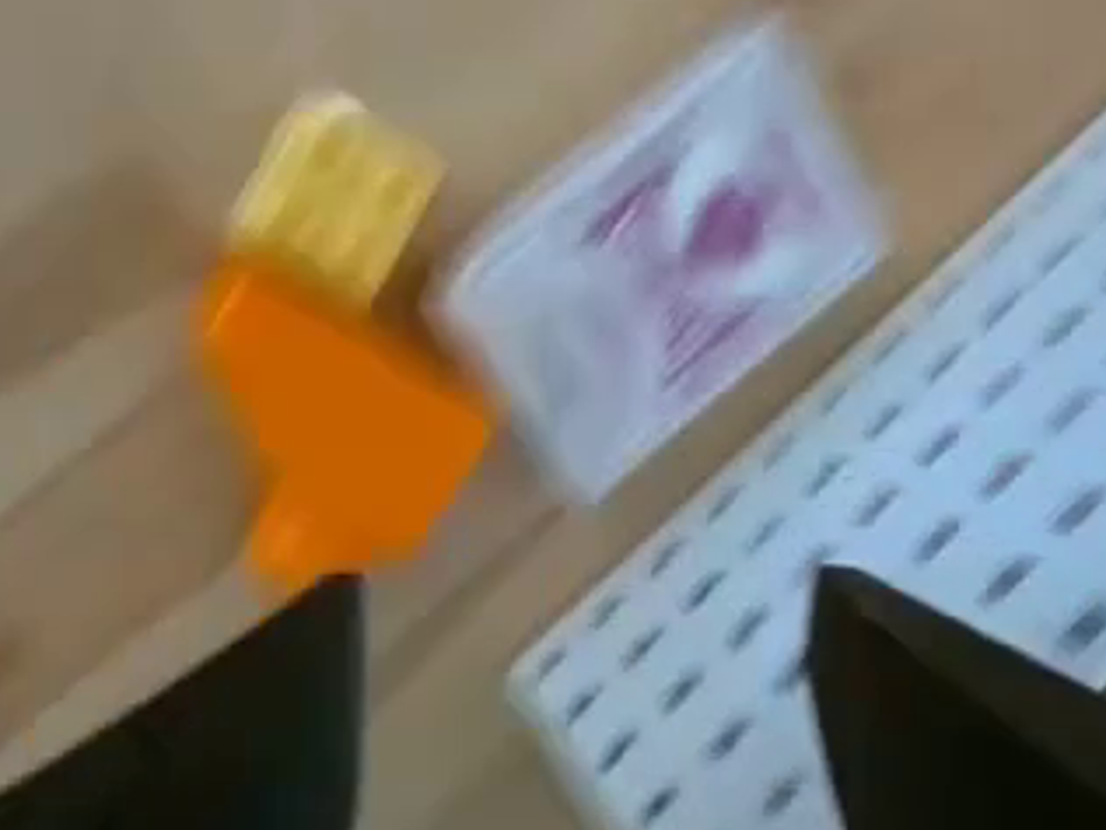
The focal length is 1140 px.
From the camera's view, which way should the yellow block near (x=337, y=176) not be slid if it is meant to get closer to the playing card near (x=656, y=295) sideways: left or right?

Left.

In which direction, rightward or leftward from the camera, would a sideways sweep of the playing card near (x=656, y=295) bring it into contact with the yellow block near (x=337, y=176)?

Leftward.

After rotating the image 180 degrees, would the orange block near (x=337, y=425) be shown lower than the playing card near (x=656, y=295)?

No.

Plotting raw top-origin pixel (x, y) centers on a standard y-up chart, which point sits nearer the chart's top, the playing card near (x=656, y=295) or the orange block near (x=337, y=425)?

The orange block.

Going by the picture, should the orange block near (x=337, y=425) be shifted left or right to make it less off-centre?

Right.

